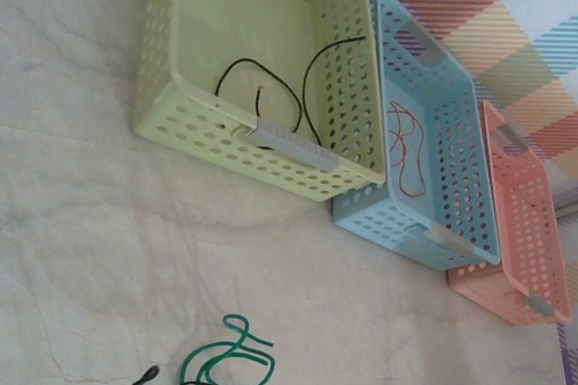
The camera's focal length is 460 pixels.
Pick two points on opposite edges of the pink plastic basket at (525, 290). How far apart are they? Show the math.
Real span ≈ 31.7 cm
Opposite edges: (482, 105), (513, 323)
Span in pixels = √((513 − 482)² + (323 − 105)²) = 220 px
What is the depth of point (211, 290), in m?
0.346
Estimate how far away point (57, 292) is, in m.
0.271
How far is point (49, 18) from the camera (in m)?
0.315
